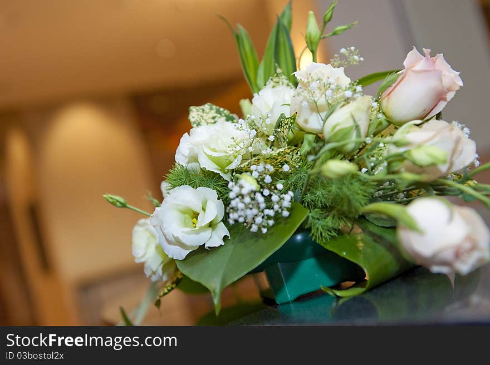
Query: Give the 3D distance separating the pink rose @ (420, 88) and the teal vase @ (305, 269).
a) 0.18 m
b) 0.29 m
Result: a
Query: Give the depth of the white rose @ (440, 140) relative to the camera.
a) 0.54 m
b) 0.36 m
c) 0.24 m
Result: a
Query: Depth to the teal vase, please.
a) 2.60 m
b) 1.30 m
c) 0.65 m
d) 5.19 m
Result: c
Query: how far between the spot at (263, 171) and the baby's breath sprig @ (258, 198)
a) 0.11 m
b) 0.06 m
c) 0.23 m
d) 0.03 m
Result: d
